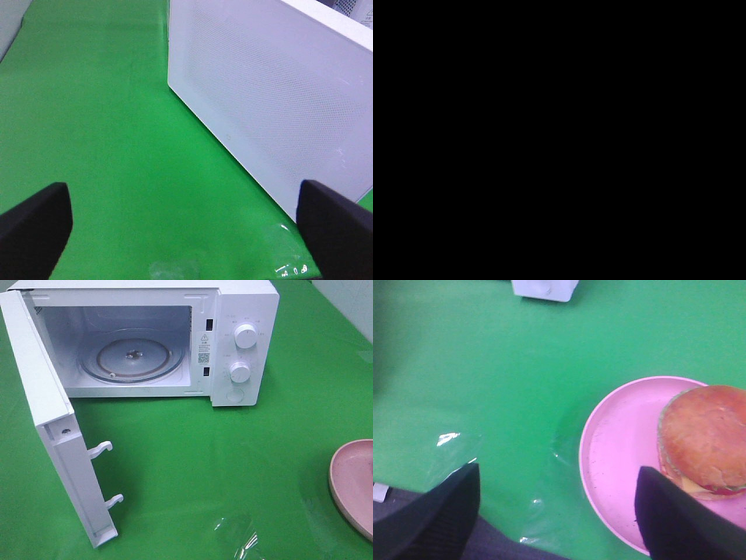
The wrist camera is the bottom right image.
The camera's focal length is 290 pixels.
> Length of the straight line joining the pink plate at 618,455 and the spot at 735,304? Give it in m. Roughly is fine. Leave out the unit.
0.30
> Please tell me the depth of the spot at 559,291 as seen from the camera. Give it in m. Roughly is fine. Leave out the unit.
0.45
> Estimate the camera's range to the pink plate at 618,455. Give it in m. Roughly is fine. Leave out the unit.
0.34
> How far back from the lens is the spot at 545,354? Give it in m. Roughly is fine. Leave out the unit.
0.43
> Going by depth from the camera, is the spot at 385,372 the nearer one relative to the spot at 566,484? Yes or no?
no
